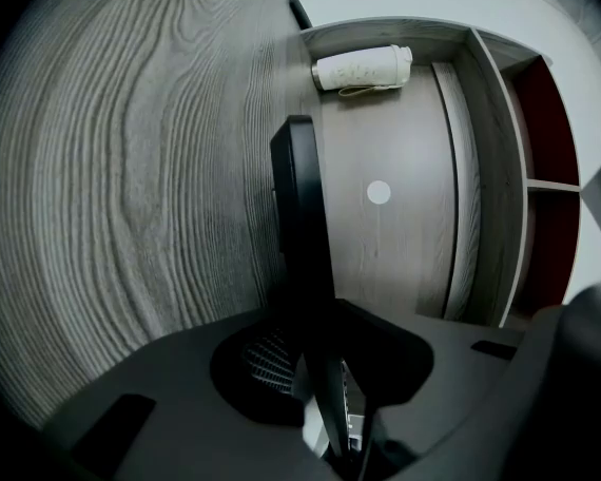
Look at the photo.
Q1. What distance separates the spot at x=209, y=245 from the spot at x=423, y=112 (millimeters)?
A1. 420

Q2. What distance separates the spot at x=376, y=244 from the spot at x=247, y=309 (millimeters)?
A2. 289

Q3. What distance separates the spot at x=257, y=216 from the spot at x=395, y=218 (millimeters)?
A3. 283

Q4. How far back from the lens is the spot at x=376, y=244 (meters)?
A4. 0.315

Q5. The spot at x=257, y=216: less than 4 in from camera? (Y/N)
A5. N

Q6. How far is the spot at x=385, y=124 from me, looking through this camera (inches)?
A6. 9.8

